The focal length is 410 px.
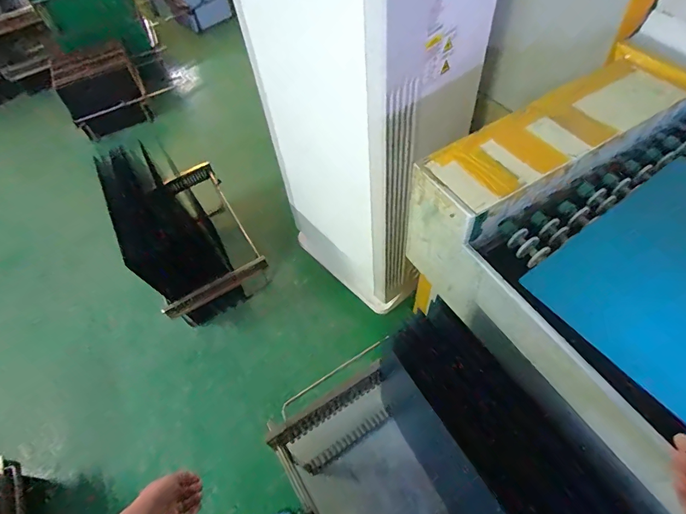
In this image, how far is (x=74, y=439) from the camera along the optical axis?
1.598 m

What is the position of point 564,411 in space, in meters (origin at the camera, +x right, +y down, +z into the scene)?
(0.376, 0.262, 0.690)

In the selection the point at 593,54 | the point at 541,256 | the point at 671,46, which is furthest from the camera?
the point at 593,54

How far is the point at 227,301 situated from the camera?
72.44 inches

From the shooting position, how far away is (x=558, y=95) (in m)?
0.779

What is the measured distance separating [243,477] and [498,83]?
1.538 meters

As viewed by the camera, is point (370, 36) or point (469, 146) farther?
point (370, 36)

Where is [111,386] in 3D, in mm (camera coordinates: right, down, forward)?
(-986, 554, 1738)

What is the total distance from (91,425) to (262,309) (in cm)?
80.6

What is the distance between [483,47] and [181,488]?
3.805 ft

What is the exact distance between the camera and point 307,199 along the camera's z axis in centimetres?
175.8

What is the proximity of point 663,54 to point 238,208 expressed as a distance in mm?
1811

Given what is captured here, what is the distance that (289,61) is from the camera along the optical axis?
51.30 inches

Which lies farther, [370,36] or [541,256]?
[370,36]

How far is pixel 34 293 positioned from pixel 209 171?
108.4 cm

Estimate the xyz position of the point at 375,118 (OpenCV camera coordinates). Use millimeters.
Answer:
(76, -324, 953)

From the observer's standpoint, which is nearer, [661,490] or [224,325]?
[661,490]

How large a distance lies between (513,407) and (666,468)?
29.8cm

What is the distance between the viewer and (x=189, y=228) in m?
1.979

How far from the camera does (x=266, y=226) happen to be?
6.902 ft

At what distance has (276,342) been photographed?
1.763 meters

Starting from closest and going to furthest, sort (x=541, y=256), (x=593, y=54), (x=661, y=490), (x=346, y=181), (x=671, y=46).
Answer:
1. (x=661, y=490)
2. (x=541, y=256)
3. (x=671, y=46)
4. (x=593, y=54)
5. (x=346, y=181)

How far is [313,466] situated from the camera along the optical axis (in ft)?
3.108
